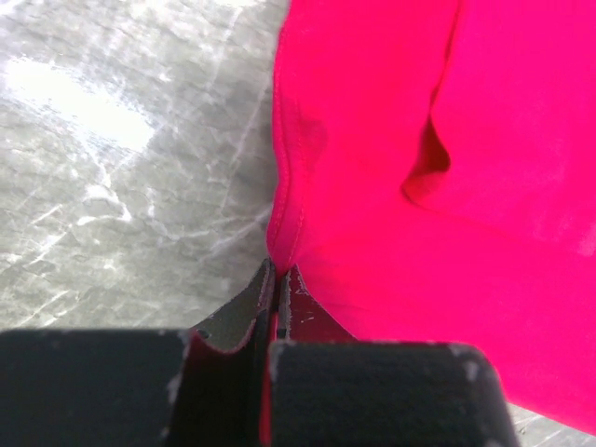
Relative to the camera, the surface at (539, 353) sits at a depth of 10.1 inches.
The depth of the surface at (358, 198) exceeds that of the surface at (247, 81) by 1.0 inches.
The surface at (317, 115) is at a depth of 6.8 inches.
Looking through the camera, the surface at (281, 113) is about 6.7 inches away.
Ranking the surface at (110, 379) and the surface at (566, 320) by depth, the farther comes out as the surface at (566, 320).
